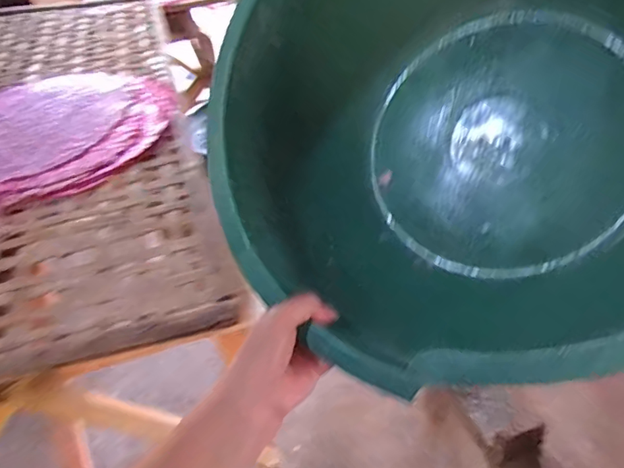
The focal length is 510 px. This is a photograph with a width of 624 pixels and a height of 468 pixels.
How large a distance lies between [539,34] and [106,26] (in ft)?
3.516

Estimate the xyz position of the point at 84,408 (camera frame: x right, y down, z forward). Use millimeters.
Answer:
(-286, 219, 620)

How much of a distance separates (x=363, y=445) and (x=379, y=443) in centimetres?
4.7

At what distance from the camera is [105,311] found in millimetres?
540

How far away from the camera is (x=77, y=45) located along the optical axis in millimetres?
1150

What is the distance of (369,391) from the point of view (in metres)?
1.488

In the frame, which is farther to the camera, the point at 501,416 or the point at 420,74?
the point at 501,416

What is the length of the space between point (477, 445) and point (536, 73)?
45.63 inches

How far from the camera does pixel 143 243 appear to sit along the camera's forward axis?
0.616 meters

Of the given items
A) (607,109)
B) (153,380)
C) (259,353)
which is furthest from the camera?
(153,380)

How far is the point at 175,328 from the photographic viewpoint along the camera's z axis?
511 millimetres

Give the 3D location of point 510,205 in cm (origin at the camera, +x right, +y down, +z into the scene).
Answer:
(20.3, -2.9, 53.0)

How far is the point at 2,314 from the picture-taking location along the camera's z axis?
548mm

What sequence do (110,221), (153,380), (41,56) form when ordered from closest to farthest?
(110,221) → (153,380) → (41,56)

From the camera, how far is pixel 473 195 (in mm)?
547

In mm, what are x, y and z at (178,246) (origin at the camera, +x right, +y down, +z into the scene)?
(-163, 16, 608)

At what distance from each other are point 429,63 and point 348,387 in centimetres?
111.8

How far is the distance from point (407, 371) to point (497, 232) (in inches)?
9.53

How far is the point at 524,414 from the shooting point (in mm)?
1427

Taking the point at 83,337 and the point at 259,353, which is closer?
the point at 259,353

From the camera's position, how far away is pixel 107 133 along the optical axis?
806 millimetres

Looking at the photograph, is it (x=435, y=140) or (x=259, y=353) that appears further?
(x=435, y=140)

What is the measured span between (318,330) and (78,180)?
514 millimetres
